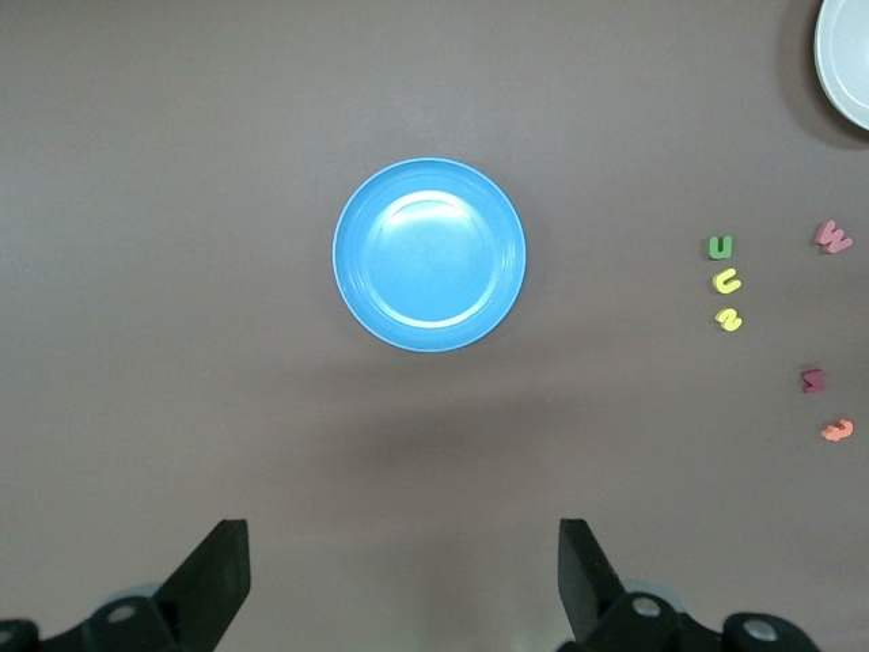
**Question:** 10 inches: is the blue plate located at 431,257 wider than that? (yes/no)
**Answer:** no

